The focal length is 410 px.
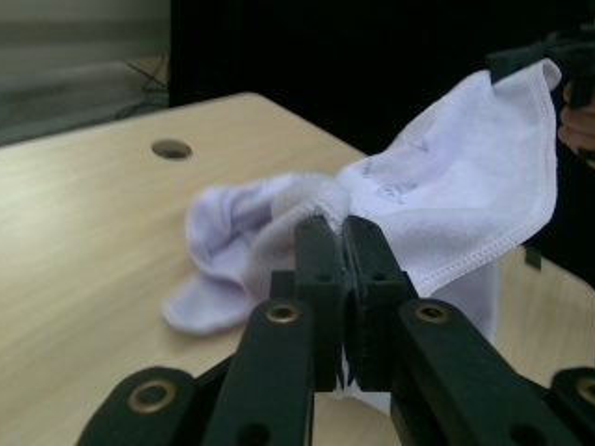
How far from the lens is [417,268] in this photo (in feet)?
0.508

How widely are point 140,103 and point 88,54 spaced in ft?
1.262

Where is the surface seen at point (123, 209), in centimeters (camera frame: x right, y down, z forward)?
(-17.4, -1.4, 40.2)

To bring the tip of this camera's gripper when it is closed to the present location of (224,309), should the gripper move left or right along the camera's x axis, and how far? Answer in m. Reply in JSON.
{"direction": "left", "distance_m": 0.071}

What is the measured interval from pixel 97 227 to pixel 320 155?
33.1 cm

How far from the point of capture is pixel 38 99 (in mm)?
1656

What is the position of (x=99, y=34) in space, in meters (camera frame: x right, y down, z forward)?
(-0.764, -0.728, 1.543)

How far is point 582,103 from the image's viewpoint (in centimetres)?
31.4

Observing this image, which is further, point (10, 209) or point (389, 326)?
point (10, 209)

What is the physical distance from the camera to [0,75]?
51.92 inches

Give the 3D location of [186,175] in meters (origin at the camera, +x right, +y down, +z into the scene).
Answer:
(-0.129, -0.055, 0.472)

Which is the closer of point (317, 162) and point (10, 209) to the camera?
point (10, 209)

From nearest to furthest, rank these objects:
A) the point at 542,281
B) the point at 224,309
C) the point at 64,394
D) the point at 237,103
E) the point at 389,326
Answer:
the point at 389,326, the point at 64,394, the point at 224,309, the point at 542,281, the point at 237,103

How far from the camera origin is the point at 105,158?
0.455 meters

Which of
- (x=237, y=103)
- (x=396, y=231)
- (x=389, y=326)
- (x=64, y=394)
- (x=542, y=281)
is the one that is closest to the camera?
(x=389, y=326)

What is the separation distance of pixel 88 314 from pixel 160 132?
295 millimetres

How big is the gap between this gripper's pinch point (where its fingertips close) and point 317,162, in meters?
0.473

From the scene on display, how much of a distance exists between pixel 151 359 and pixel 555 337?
1.316 ft

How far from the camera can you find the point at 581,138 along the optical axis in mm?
350

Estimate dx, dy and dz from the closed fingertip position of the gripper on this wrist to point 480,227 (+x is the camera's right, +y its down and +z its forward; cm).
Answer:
(6.4, -0.6, 4.7)

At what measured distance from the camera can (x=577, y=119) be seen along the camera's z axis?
1.121 ft

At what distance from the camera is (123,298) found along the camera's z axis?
1.062ft

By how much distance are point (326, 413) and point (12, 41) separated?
1556 millimetres

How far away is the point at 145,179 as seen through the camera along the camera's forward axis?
448 millimetres

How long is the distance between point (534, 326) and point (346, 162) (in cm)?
31.9

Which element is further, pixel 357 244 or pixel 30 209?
pixel 30 209

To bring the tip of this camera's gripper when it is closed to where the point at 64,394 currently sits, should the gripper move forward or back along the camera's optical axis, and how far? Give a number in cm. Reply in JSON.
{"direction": "forward", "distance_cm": 14.4}
